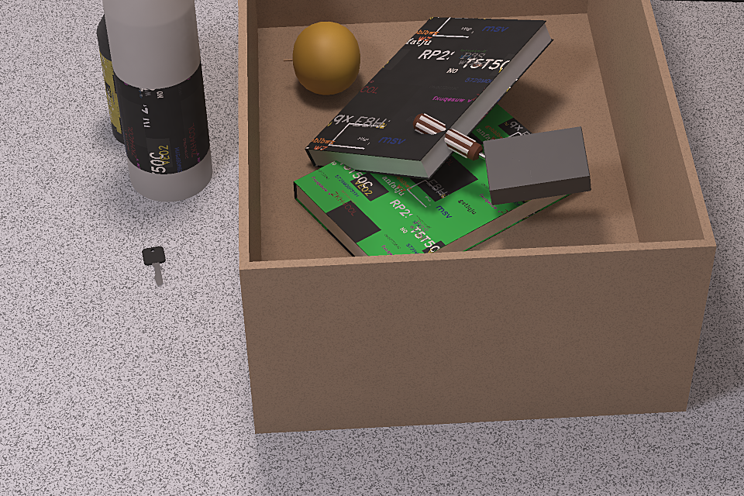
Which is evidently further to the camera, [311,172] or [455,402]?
[311,172]

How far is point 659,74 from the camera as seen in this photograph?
5.314ft

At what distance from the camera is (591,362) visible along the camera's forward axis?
1.556 m

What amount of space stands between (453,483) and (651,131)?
1.293 ft

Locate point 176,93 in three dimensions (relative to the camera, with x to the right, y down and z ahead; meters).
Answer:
(-0.193, -0.153, 1.718)

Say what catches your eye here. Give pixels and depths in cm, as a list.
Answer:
- box [536,166]: 170.6 cm
- key [155,261]: 175.4 cm

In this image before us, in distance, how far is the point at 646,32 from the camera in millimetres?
1670

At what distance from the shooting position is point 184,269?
175.0 centimetres

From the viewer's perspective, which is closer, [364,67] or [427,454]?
[427,454]

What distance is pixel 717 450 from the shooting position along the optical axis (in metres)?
1.582

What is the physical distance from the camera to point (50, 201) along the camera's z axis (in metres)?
1.821

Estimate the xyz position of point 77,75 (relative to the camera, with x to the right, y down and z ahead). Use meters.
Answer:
(-0.332, -0.195, 1.962)

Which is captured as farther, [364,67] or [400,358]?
[364,67]

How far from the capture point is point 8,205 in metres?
1.817

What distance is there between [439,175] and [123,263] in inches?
13.25

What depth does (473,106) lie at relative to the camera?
1776 millimetres

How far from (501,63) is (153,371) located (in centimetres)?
48.6

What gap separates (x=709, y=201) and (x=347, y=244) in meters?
0.382
